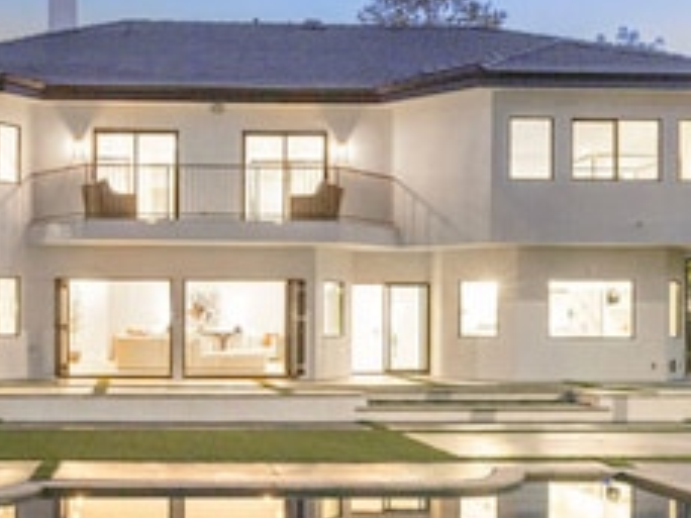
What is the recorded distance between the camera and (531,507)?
31.2 ft

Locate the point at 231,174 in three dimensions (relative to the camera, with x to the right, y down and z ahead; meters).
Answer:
(-2.18, -1.58, 19.35)

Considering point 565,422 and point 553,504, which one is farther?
point 565,422

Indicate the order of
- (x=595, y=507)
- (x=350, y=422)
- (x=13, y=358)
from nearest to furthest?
(x=595, y=507) → (x=350, y=422) → (x=13, y=358)

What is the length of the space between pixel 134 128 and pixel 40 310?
12.6 ft

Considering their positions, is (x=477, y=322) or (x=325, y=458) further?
(x=477, y=322)

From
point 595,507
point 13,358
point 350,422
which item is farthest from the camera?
point 13,358

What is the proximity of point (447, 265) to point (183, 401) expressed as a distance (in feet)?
23.5

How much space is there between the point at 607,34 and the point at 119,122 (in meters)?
23.8

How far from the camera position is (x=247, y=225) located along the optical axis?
18.2 m

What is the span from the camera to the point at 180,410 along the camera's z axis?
594 inches

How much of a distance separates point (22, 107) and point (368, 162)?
6.57 meters

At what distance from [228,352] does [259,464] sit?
34.5ft

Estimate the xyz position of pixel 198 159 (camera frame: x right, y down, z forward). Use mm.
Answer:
(-2808, -1866, 19309)

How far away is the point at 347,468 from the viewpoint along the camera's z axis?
10.6 meters

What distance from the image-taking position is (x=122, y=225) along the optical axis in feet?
58.4

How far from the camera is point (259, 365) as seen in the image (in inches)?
804

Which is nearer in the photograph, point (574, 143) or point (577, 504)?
point (577, 504)

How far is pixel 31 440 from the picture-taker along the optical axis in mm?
12400

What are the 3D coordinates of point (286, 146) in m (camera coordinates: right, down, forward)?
(-1.18, -2.11, 19.83)

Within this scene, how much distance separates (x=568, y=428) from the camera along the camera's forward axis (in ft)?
50.2

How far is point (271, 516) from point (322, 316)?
10.5m

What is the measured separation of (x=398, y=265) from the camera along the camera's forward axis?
67.6 feet
